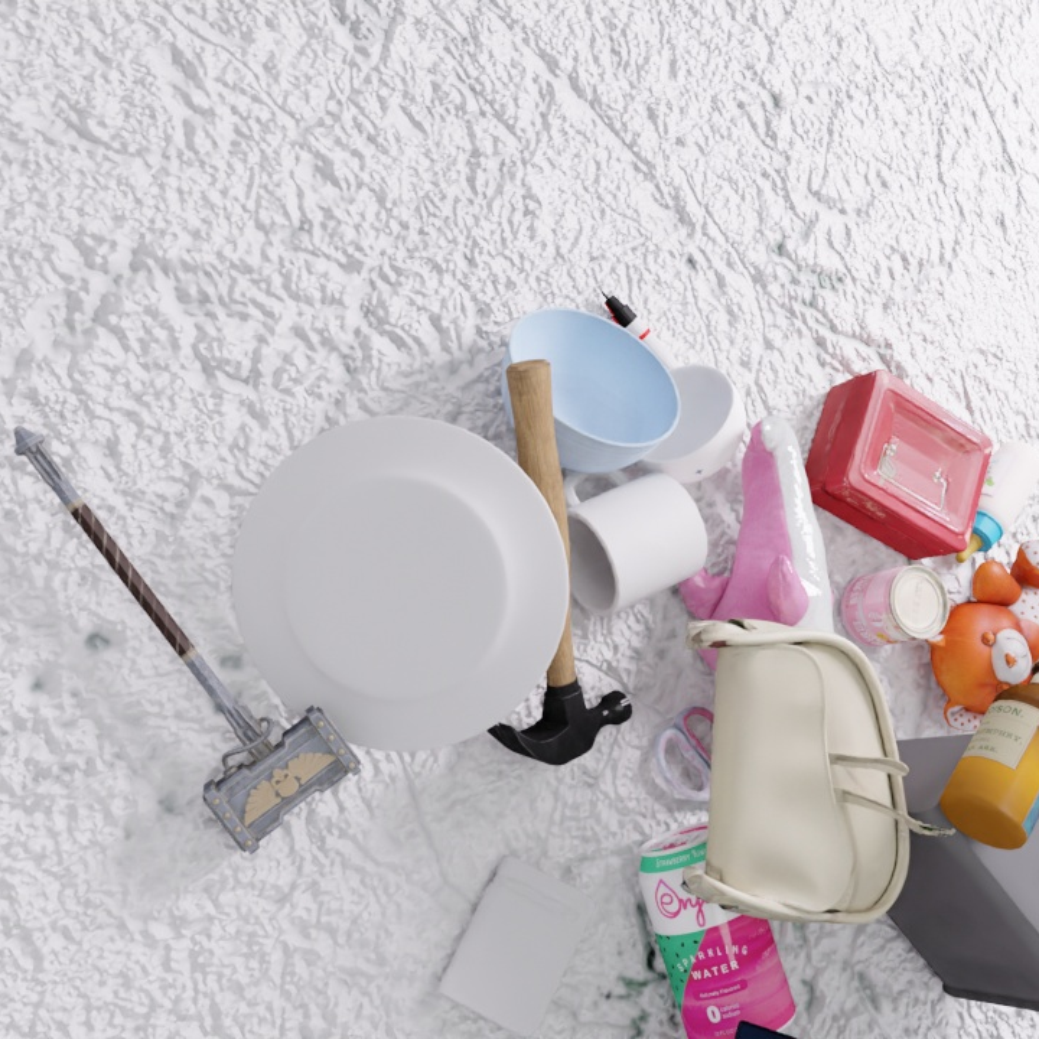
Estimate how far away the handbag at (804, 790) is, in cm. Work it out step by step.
Edges: (810, 628), (810, 923)
Physical size across the view ≈ 21.6 cm
Apparent size = 923 - 628 = 295 px
Focal length ≈ 1320 px
Distance from the camera = focal length * physical size / apparent size = 1320 * 21.6 / 295 = 96.7 cm
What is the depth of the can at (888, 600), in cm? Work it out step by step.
Edges: (840, 605), (950, 605)
Physical size across the view ≈ 9.9 cm
Apparent size = 950 - 840 = 110 px
Distance from the camera = focal length * physical size / apparent size = 1320 * 9.9 / 110 = 118.8 cm
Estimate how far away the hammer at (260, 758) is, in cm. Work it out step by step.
Edges: (15, 433), (303, 802)
Physical size across the view ≈ 32.0 cm
Apparent size = sqrt((303 - 15)^2 + (802 - 433)^2) = 468 px
Distance from the camera = focal length * physical size / apparent size = 1320 * 32.0 / 468 = 90.3 cm
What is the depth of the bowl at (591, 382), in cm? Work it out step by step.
Edges: (545, 309), (633, 464)
Physical size across the view ≈ 14.3 cm
Apparent size = sqrt((633 - 545)^2 + (464 - 309)^2) = 178 px
Distance from the camera = focal length * physical size / apparent size = 1320 * 14.3 / 178 = 106.0 cm
